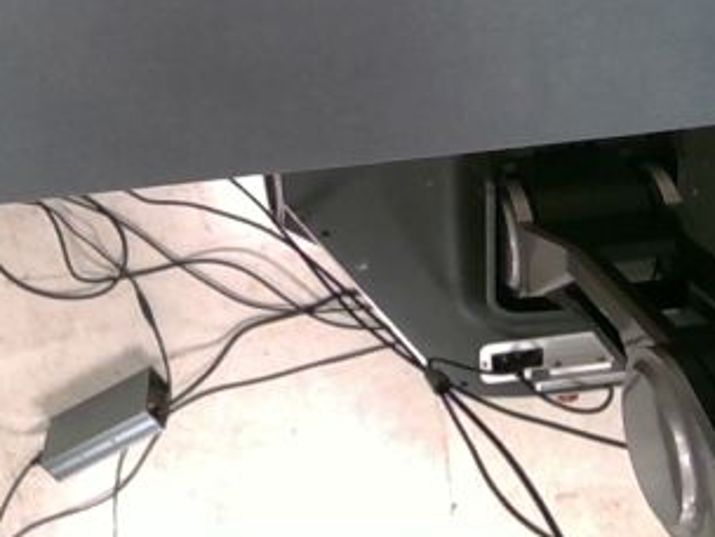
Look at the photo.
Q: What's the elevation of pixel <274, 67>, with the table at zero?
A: 0.0 cm
